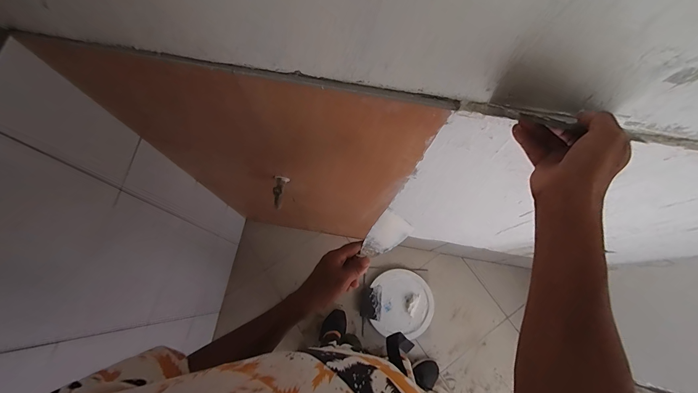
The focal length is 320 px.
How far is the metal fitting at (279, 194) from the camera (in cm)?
80.8
